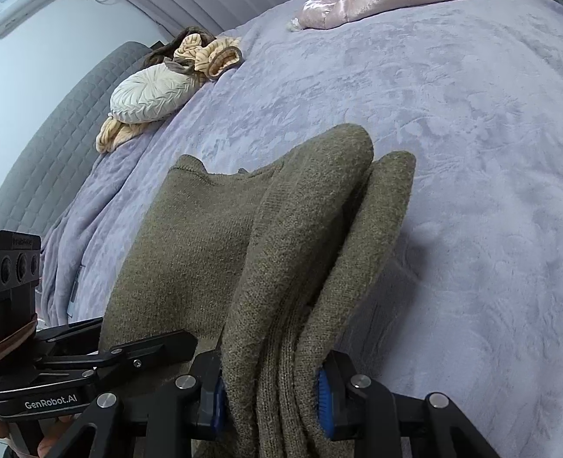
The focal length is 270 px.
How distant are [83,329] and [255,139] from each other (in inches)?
13.41

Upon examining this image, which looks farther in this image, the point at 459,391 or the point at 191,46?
the point at 191,46

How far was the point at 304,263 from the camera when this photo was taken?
0.100 meters

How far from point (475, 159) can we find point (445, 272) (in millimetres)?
112

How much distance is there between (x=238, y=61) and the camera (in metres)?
0.706

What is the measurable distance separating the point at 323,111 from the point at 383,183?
26.3cm

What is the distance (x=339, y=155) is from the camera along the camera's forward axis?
0.114 meters

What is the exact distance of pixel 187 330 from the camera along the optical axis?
0.477ft

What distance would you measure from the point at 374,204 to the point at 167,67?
1053 millimetres

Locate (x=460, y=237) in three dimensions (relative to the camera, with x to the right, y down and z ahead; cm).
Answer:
(12.8, 0.2, 16.0)

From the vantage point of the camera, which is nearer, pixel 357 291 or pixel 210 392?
pixel 210 392

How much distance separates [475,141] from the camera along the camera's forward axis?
189mm

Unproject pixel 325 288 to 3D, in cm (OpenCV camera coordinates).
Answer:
(1.6, 2.2, 9.6)

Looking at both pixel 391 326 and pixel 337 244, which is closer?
pixel 337 244

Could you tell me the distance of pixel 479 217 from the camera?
0.158 metres

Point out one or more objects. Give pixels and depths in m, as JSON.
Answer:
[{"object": "grey padded headboard", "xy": [60, 150], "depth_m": 0.942}, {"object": "round cream cushion", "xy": [152, 91], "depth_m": 0.747}]

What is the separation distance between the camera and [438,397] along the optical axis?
0.062 m

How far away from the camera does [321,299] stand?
95 mm
